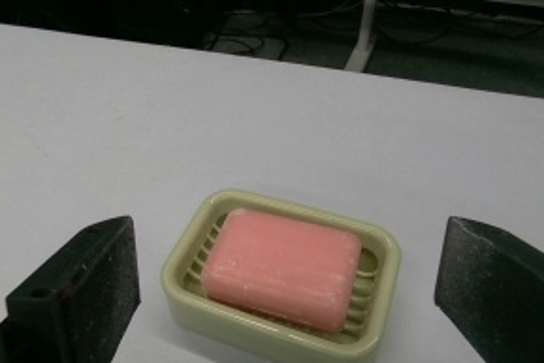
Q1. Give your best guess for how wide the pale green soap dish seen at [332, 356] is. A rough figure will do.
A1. 0.12 m

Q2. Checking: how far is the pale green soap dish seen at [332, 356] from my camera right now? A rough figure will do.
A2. 0.19 m

